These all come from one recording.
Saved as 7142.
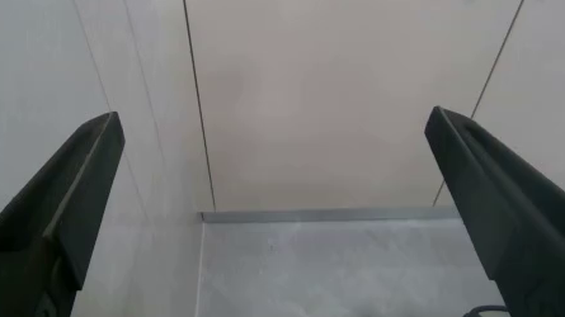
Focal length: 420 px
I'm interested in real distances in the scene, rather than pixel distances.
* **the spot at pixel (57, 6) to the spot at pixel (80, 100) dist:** 5.7 cm.
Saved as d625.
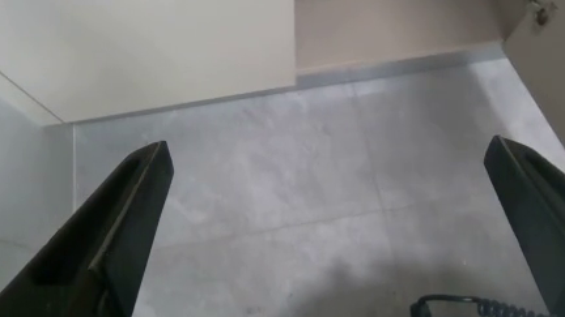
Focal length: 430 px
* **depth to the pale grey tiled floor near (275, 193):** 76.8 cm.
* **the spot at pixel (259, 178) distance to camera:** 77.8 cm.
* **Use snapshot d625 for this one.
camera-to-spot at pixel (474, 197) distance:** 76.0 cm.
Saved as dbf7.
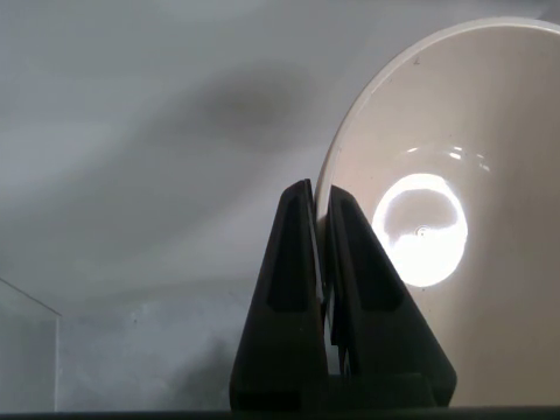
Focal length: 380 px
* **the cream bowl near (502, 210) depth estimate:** 17.0 cm.
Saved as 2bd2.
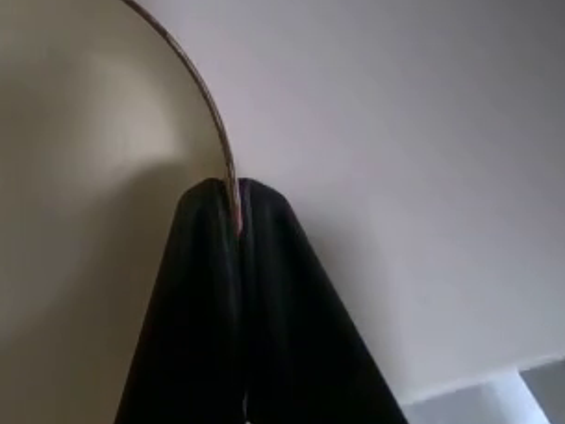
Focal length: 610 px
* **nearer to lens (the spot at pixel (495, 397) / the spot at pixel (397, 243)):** The spot at pixel (397, 243).
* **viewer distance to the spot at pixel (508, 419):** 50.1 cm.
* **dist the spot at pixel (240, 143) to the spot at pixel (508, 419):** 44.1 cm.
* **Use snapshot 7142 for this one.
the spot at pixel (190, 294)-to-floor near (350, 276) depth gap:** 13.4 cm.
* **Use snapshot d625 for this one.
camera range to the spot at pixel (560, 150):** 77.7 cm.
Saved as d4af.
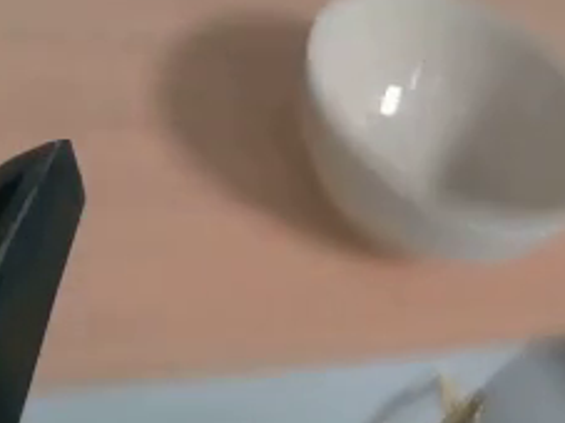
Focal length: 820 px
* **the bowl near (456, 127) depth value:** 39.4 cm.
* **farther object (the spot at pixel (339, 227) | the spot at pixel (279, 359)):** The spot at pixel (339, 227).
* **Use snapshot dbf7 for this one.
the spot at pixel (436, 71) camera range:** 13.3 cm.
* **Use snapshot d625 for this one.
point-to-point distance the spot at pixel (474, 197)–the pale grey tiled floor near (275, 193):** 36.0 cm.
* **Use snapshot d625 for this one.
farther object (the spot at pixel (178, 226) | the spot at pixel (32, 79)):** The spot at pixel (178, 226).
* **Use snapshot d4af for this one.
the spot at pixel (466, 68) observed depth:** 38.9 cm.
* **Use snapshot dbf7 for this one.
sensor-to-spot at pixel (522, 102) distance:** 14.8 cm.
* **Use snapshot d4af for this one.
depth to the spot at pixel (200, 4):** 41.9 cm.
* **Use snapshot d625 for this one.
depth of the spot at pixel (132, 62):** 59.8 cm.
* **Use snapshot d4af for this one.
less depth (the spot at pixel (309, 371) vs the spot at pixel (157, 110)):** The spot at pixel (309, 371).
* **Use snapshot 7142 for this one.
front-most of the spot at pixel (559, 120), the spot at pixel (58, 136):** The spot at pixel (58, 136).
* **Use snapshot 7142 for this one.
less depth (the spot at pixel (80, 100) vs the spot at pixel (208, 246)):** The spot at pixel (80, 100).
